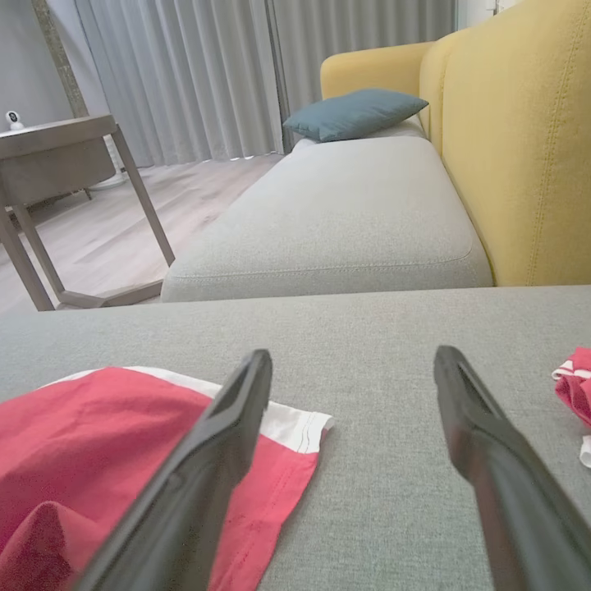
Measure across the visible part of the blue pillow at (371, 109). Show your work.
True size ≈ 52.0 cm
Opposite edges: (296, 131), (416, 97)
Apparent size = √((416 − 296)² + (131 − 97)²) = 125 px
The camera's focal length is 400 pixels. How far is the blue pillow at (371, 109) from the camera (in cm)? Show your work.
Depth = focal length × true size / apparent size = 400 × 52.0 / 125 = 166.4 cm
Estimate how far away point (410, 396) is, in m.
0.30
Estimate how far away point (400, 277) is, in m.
0.62
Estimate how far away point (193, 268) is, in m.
0.69
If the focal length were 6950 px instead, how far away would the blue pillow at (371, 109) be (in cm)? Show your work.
Depth = focal length × true size / apparent size = 6950 × 52.0 / 125 = 2891.2 cm
